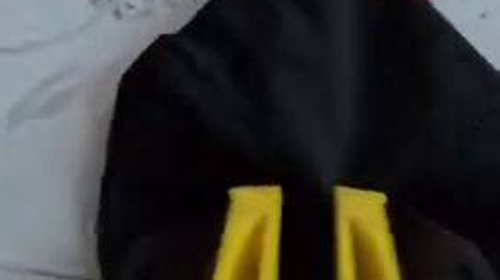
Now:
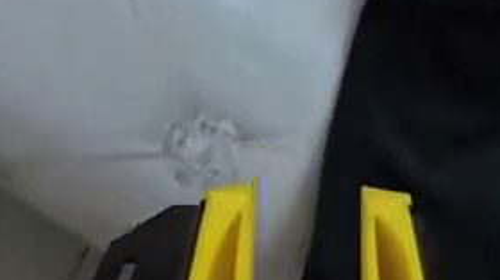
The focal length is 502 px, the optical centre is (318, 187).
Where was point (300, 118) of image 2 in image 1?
out of view
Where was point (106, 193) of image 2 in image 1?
out of view
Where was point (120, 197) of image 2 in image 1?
out of view
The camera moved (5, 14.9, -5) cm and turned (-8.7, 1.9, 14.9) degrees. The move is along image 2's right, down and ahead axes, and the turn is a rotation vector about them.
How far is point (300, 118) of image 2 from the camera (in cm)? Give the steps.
In image 1: out of view, so can't triangulate
Estimated depth ≈ 23.4 cm
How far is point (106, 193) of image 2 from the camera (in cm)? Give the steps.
In image 1: out of view, so can't triangulate
Estimated depth ≈ 21.7 cm
